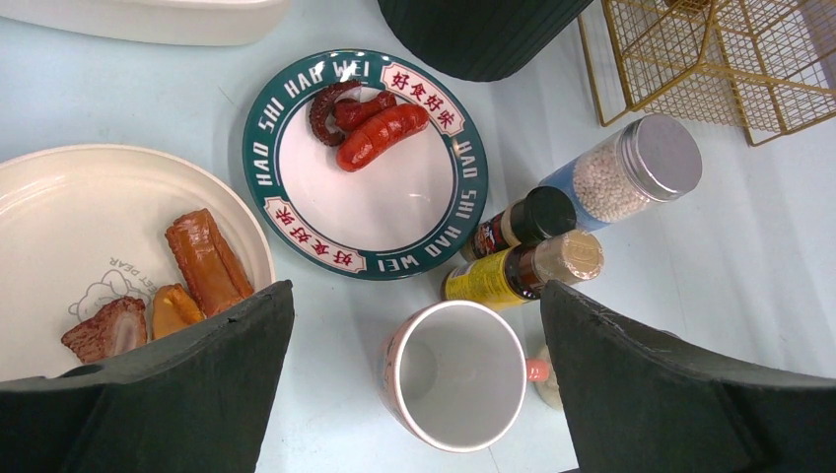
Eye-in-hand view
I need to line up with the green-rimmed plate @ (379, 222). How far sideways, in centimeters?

Approximately 3.2 cm left.

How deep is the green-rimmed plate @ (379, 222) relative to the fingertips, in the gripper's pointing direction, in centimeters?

Approx. 15.1 cm.

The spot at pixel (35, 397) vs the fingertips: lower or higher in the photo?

In the photo, the spot at pixel (35, 397) appears lower than the fingertips.

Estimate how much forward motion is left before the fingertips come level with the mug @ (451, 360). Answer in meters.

0.048 m along the approach axis.

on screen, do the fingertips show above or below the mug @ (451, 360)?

The fingertips appear above the mug @ (451, 360) in the image.

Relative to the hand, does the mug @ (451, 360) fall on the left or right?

right

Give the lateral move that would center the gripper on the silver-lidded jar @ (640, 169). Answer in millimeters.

Estimate: 140 mm right.

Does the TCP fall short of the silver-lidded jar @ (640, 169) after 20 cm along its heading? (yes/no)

No

